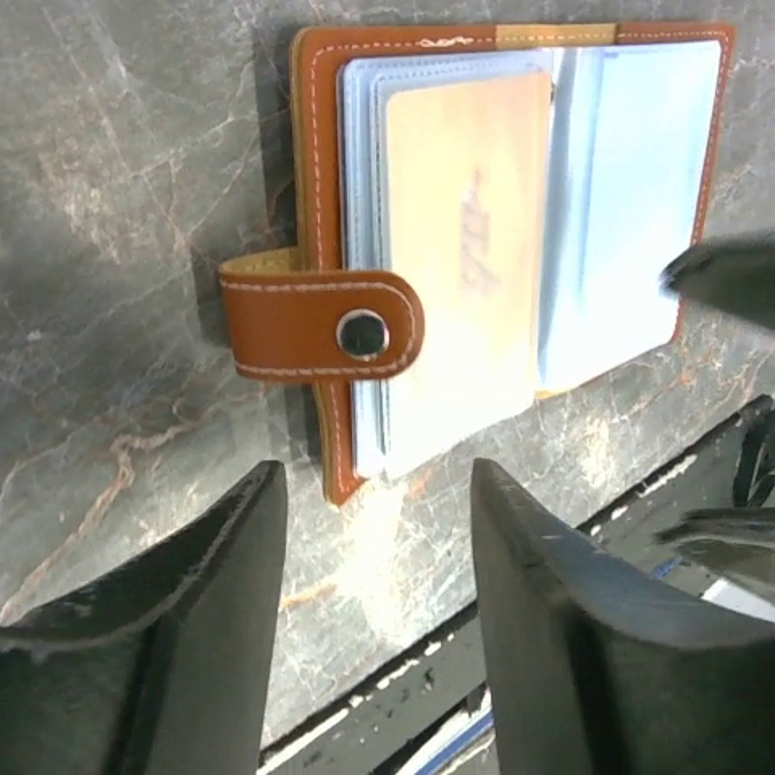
Operator: How far must the arm move sideways so the gripper is aligned with the card holder at (325,318), in metres?
Robot: 0.009 to the left
Operator: How far to the side of the end effector does the tan card at (467,129) lie, in metres?
Robot: 0.020 to the right
Operator: How far forward along the tool axis does the card holder at (325,318) sit relative to the gripper's fingertips, in metres? Leave out the unit.
Robot: 0.013
